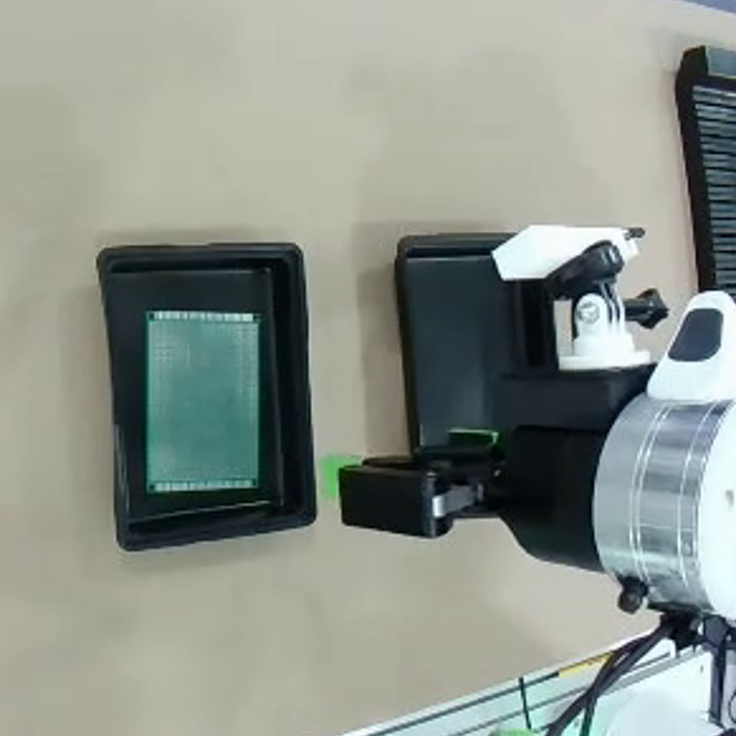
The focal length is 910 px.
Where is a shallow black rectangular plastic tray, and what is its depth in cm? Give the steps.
Pixel: (244, 276)
Edges: (198, 246), (219, 536)
Apparent size = sqrt((219 - 198)^2 + (536 - 246)^2) = 291 px
Physical size: about 18.9 cm
Depth = focal length * physical size / apparent size = 910 * 18.9 / 291 = 59.1 cm
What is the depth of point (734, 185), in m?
0.74
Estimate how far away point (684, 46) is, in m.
0.73
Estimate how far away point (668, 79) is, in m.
0.73
